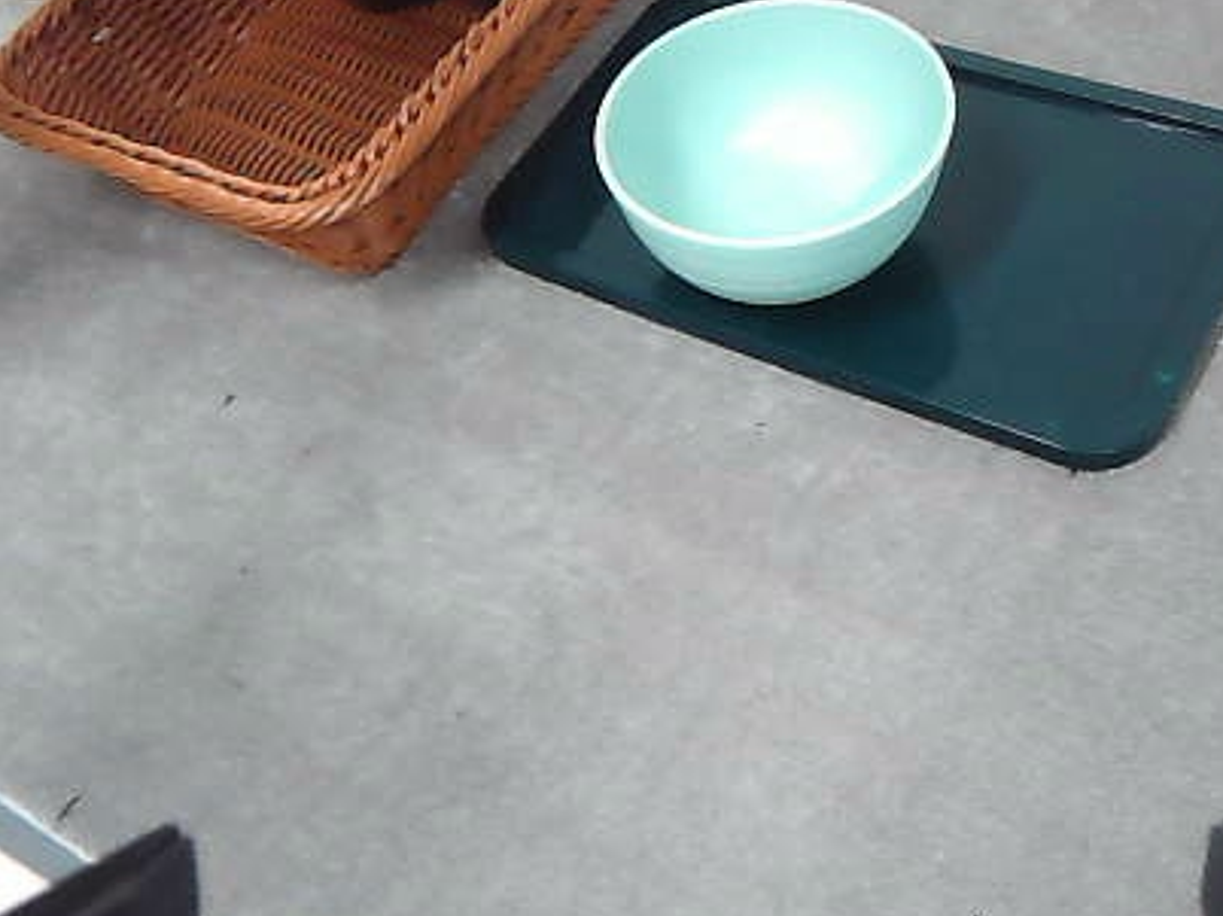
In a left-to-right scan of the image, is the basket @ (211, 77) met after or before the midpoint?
Before
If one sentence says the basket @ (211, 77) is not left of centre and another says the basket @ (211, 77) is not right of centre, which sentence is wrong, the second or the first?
The first
